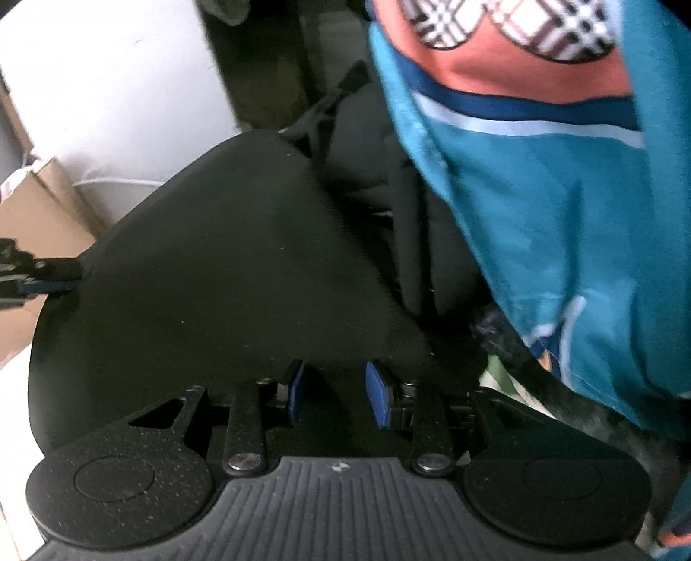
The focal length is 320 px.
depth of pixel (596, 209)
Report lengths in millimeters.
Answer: The estimated depth of pixel (596, 209) from the camera is 105mm.
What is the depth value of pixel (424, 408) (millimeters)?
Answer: The distance from the camera to pixel (424, 408) is 77mm.
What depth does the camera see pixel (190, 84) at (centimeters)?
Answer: The distance from the camera to pixel (190, 84) is 25.5cm.
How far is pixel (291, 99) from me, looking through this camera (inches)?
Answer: Along the camera's viewing axis, pixel (291, 99) is 19.9in out.
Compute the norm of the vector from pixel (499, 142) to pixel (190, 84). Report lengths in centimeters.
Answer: In the real scene, pixel (499, 142) and pixel (190, 84) are separated by 30.9cm, point to point.
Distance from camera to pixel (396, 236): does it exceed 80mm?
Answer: yes
